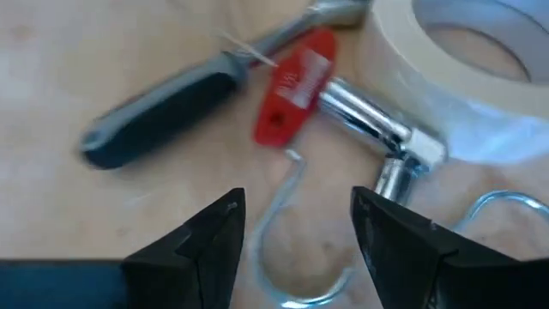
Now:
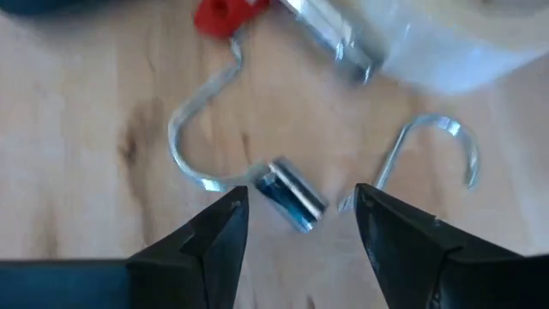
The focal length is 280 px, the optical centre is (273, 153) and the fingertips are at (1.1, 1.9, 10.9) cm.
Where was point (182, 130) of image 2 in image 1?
[262, 248]
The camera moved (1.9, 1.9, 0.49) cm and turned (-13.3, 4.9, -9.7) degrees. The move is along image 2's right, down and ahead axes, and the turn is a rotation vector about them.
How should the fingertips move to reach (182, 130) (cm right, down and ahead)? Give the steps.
In image 1: (262, 248)
Lens distortion: small
Corrected for the turn = (262, 248) rotated by (13.3, -4.9, 9.7) degrees = (229, 175)
Shift in x = 229 - 182 = 47 px
Pixels from centre = 229 - 273 = -44 px
Depth = (focal length × move right - pixels from centre × move ahead) / shift = (280 × 1.9 - (-44) × 0.49) / 47 = (532 - (-21.56)) / 47 = 553.56 / 47 = 11.8 cm
Right of the camera = (x - centre x) × depth / focal length = (182 - 273) × 11.8 / 280 = -3.8 cm
Down from the camera = (y - centre y) × depth / focal length = (130 - 153) × 11.8 / 280 = -1.0 cm
From the fingertips = (right, down, depth) - fingertips = (-3.8, -1.0, 11.8) - (1.1, 1.9, 10.9) = (-4.9, -2.9, 0.9) cm
Is that point where the fingertips would close? no
